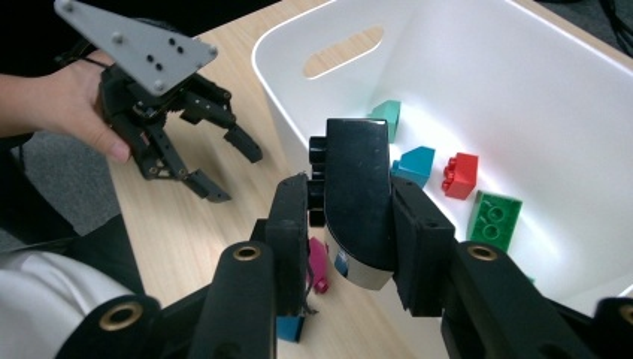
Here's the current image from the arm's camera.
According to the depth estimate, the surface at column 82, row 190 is 111 cm from the camera.
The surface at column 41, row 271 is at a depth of 33 cm.
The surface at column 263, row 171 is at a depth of 35 cm.
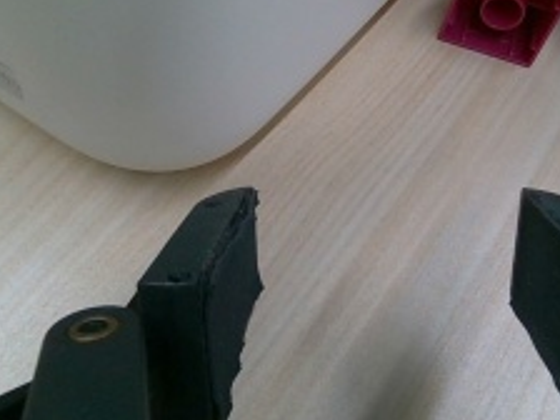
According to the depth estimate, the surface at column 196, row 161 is 13 cm from the camera.
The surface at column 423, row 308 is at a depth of 13 cm.
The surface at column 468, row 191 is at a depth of 15 cm.
